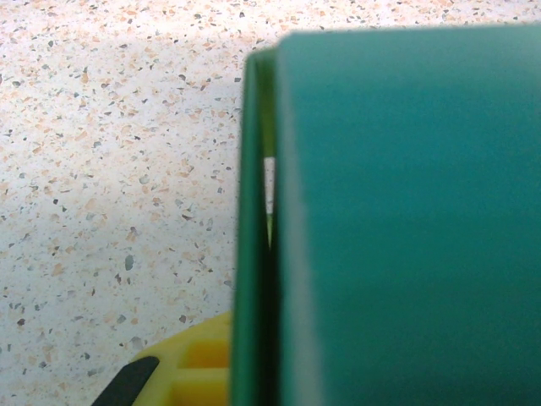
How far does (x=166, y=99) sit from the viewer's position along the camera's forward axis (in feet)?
0.484

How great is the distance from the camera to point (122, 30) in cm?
16.2

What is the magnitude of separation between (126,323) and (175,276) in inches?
0.90

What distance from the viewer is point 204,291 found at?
0.118 metres

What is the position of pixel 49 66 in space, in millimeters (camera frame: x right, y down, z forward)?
(-105, -65, 155)

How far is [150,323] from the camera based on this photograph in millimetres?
115

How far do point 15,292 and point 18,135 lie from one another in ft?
0.223

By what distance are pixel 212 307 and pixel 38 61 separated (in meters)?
0.144

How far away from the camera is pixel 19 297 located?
118mm

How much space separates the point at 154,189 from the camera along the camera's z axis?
132 millimetres

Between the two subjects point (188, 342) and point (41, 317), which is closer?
point (188, 342)

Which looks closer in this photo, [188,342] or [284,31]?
[188,342]

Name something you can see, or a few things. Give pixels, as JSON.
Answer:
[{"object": "green paper", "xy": [406, 220]}]

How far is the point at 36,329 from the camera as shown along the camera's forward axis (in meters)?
0.114

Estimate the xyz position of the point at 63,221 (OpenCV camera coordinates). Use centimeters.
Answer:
(-8.1, 0.7, 12.8)

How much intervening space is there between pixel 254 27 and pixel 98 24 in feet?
0.258

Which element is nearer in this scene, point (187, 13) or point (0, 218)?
point (0, 218)

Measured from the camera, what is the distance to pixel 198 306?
11.7 centimetres
